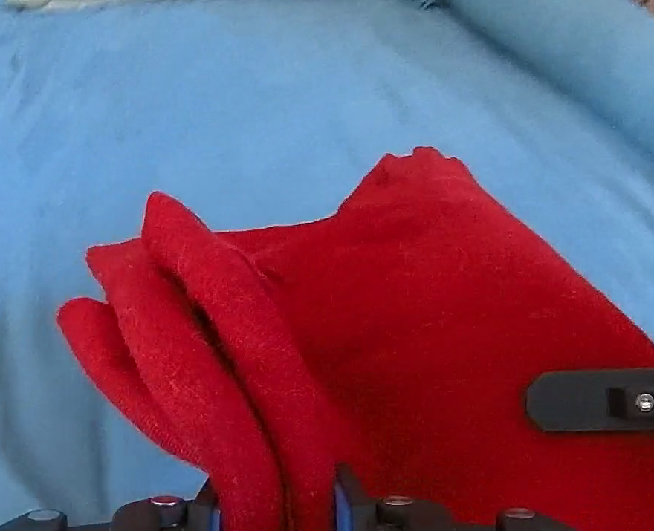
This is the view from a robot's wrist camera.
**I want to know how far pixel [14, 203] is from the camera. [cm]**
Maybe 39.5 cm.

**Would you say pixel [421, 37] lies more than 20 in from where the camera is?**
Yes.

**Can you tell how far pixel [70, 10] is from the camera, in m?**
Pixel [70, 10] sits about 0.820 m away.

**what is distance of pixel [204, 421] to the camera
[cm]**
Somewhere near 12.9 cm.

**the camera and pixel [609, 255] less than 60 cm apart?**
Yes.

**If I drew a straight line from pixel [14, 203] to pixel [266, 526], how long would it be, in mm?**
My estimate is 381 mm.

